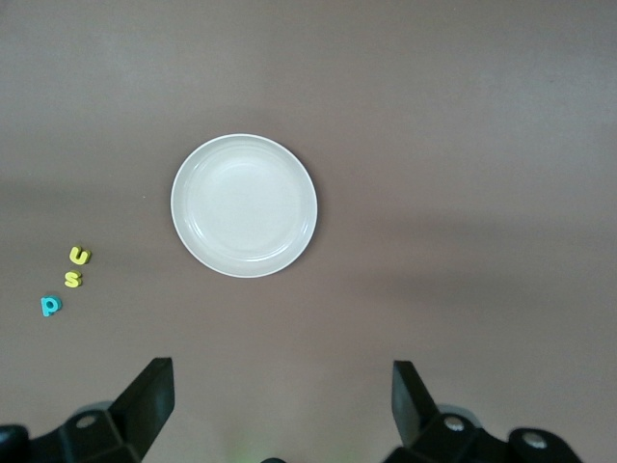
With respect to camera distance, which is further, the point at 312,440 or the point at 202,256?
the point at 312,440

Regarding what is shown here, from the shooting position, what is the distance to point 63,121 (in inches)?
19.75

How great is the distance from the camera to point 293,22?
469 mm

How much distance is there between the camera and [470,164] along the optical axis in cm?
51.4

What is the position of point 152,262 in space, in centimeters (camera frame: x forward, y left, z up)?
(55.5, 23.6, -4.5)

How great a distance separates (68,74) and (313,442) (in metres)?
0.672

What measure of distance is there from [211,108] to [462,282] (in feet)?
1.433

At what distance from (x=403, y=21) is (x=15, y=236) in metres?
0.621

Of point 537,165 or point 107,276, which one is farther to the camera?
point 107,276

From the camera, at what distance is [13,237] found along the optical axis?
0.545 metres

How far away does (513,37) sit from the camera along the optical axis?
472 mm

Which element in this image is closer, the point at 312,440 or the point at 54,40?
the point at 54,40

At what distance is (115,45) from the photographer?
47.7cm

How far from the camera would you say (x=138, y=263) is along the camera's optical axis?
555mm

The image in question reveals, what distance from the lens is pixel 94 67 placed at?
484 millimetres

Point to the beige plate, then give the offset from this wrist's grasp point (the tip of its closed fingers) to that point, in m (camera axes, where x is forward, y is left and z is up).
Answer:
[243, 204], offset (0.363, 0.084, 0.099)

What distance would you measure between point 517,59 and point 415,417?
517 millimetres

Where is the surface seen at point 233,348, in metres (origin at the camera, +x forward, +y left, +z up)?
(0.592, 0.123, -0.184)
